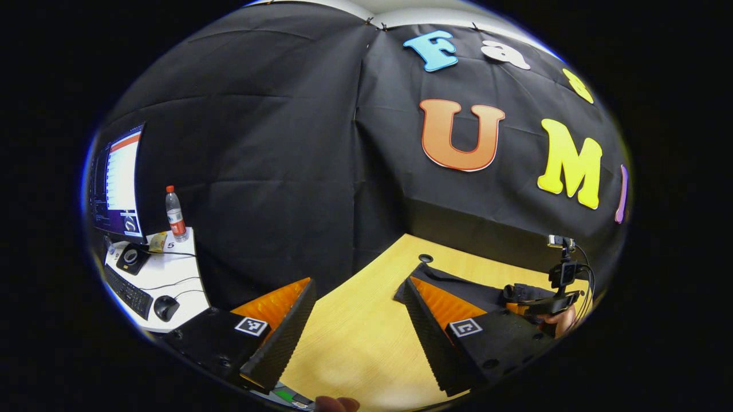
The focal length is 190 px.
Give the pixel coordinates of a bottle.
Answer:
[176, 214]

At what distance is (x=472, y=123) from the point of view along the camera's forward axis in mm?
491

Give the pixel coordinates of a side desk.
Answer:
(172, 274)

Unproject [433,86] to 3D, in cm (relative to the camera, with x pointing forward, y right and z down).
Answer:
(52.1, 26.4, -54.8)

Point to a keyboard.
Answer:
(127,293)

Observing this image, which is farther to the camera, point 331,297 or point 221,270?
point 221,270

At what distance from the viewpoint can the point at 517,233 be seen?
468 millimetres

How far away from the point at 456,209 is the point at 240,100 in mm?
845

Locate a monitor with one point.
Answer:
[117,183]

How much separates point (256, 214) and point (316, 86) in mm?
571

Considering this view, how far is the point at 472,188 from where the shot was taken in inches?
21.39

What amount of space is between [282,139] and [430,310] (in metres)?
0.630

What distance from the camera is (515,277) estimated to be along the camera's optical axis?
0.449 meters

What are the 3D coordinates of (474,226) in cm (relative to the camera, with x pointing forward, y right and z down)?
(57.0, 38.7, 6.9)

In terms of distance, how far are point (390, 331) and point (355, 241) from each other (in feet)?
1.841

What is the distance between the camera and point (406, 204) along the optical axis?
0.705m

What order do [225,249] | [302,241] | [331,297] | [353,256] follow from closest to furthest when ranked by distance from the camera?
[331,297], [225,249], [302,241], [353,256]

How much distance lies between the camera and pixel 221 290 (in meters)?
0.496

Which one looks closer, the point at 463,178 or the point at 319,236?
the point at 463,178

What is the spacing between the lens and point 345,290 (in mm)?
415

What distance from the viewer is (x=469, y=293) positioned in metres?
0.398

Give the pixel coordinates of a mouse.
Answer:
(165,307)
